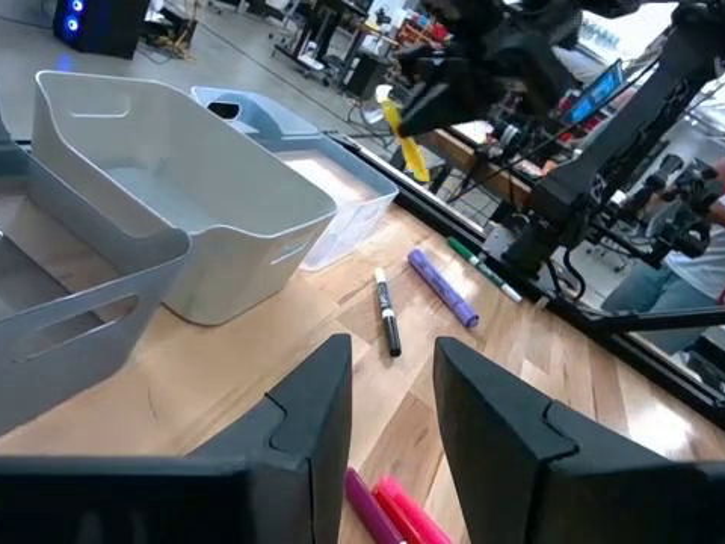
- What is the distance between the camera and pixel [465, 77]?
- Roughly 41.6 cm
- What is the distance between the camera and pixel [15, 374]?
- Roughly 18.6 cm
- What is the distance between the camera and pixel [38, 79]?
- Roughly 31.0 cm
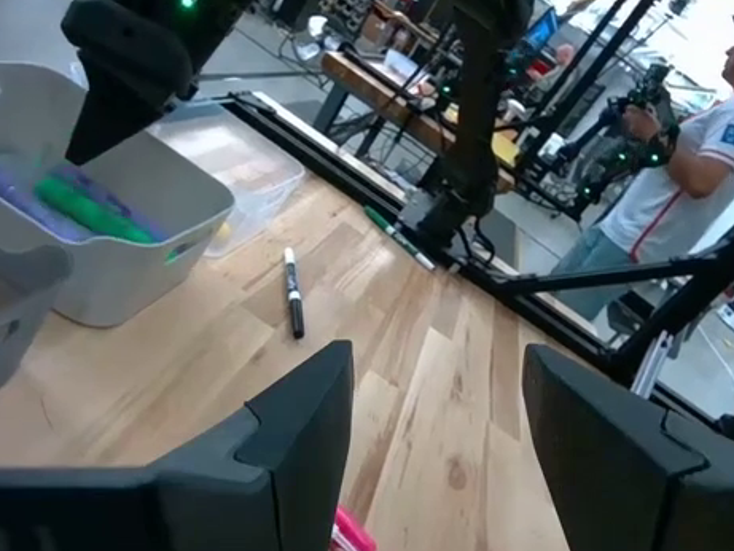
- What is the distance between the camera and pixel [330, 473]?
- Roughly 8.3 cm
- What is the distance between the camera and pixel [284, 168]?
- Roughly 77.7 cm
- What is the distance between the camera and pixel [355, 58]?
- Roughly 224.5 cm
